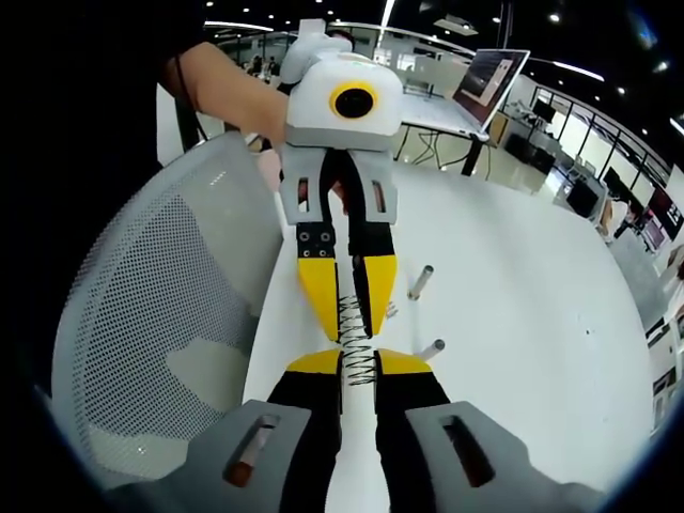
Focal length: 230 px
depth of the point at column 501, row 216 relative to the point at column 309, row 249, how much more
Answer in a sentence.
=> The point at column 501, row 216 sits deeper in the scene than the point at column 309, row 249, by 33 centimetres.
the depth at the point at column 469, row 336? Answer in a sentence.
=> Judging by eye, the point at column 469, row 336 is 25 centimetres from the camera.
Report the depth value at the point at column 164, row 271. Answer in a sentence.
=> From the viewpoint of this photo, the point at column 164, row 271 is 16 centimetres away.
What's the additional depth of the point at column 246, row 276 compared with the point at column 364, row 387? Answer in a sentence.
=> From the viewpoint, the point at column 246, row 276 is farther than the point at column 364, row 387 by approximately 6 centimetres.
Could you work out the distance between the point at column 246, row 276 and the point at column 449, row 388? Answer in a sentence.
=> The straight-line distance between the point at column 246, row 276 and the point at column 449, row 388 is 28 centimetres.
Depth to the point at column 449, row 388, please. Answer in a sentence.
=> From the viewpoint of this photo, the point at column 449, row 388 is 20 centimetres away.
